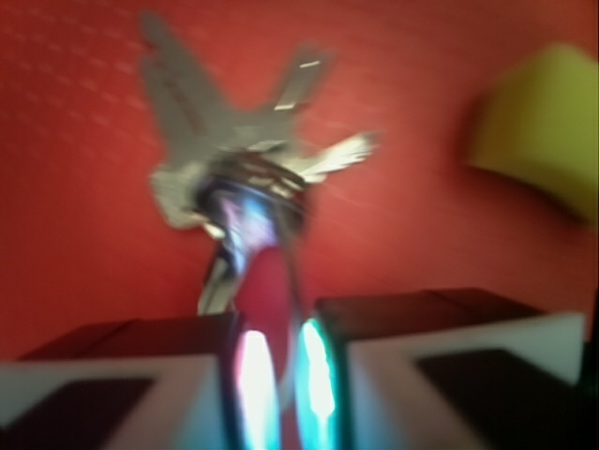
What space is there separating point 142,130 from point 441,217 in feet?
0.303

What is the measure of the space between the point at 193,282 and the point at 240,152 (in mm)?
41

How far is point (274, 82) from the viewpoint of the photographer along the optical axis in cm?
8.8

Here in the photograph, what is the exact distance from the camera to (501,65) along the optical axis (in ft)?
0.282

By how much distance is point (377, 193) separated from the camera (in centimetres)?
9.0

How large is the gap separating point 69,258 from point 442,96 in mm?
123

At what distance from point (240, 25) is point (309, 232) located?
64 mm

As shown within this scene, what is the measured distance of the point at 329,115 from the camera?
0.290ft

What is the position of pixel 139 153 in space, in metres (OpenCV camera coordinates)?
(-0.044, -0.023, 0.091)

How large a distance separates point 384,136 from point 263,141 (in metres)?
0.035

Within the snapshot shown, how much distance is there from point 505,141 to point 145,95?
0.097 m

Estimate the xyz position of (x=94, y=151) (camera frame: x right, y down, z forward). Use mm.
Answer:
(-58, -24, 92)

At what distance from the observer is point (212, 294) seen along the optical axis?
0.092 metres

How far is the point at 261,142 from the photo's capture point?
0.288 feet

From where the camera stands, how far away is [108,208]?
3.65 inches

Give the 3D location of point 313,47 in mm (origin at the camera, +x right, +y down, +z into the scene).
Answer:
(8, -53, 88)

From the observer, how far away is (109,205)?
93 mm

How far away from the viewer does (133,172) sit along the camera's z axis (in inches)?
3.61
